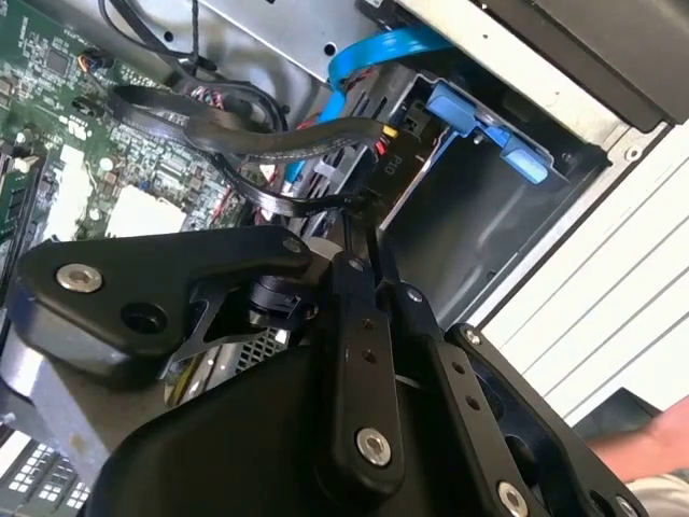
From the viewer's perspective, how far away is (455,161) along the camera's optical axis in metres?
0.250

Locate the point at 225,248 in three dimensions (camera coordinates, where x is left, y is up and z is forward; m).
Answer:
(0.027, 0.002, 0.098)

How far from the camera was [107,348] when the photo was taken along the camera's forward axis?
64 mm

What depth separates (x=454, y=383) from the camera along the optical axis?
0.087 m

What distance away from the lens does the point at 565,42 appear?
0.119 metres

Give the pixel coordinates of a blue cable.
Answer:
(377, 55)

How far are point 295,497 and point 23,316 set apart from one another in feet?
0.163

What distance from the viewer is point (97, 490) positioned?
0.174ft

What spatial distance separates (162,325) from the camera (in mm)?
72

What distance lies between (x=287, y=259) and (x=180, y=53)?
217 millimetres

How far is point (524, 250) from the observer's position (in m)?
0.157

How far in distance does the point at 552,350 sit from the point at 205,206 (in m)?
0.320

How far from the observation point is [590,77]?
123 millimetres

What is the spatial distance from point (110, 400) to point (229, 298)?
42mm

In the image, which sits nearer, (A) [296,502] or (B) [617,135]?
(A) [296,502]

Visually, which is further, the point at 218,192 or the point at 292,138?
the point at 218,192

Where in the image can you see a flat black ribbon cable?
[249,134]

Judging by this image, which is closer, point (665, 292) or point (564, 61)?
point (564, 61)

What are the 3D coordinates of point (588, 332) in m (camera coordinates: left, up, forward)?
(-0.215, -0.067, 0.372)
